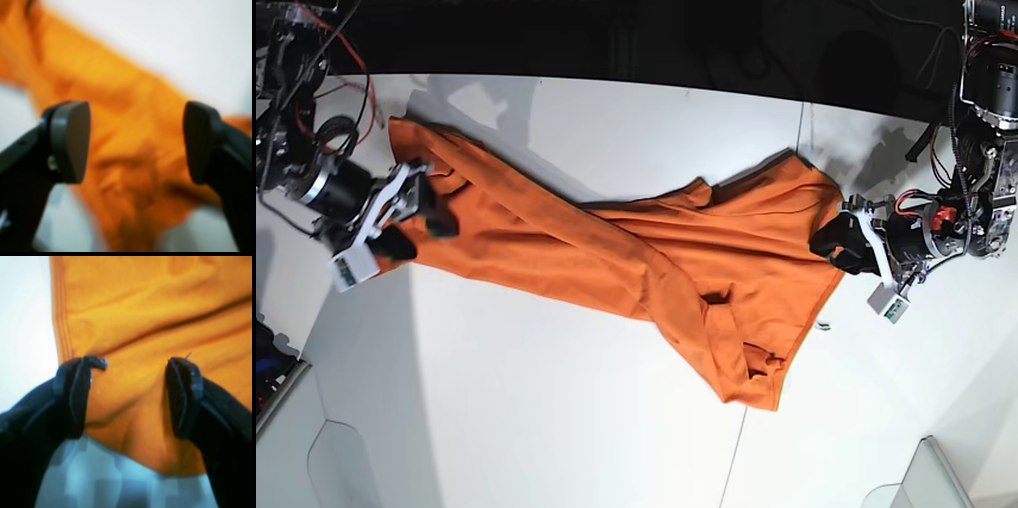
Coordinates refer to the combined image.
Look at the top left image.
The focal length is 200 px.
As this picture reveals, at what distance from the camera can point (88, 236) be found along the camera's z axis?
8.09 inches

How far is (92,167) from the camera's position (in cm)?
21.1

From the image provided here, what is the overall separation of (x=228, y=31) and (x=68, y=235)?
0.28 meters

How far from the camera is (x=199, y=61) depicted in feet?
0.70

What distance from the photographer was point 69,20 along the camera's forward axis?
259 millimetres

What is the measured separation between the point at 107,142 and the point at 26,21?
0.20 metres

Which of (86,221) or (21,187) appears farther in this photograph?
(86,221)

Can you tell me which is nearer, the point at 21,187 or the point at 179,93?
the point at 21,187

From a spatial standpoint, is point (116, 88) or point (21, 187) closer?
point (21, 187)

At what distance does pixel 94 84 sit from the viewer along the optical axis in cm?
22.9

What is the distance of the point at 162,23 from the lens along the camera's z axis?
23.2 cm

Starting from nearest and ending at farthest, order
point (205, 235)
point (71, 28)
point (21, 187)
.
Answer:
point (21, 187)
point (205, 235)
point (71, 28)

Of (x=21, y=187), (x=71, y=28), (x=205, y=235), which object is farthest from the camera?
(x=71, y=28)

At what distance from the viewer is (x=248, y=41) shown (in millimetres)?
205

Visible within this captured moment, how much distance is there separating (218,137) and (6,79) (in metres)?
0.27

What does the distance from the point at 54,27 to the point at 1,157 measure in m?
0.24

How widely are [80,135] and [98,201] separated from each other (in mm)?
129

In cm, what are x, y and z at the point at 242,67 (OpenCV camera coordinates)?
(12.2, -6.2, 20.1)

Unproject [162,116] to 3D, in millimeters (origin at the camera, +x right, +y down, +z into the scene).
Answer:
(39, -10, 208)

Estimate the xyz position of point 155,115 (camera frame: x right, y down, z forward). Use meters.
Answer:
(0.032, -0.011, 0.209)

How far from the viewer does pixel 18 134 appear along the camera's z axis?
0.24 meters

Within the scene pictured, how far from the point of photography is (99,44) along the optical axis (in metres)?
0.24

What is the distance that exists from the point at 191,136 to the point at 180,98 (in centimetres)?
12.0
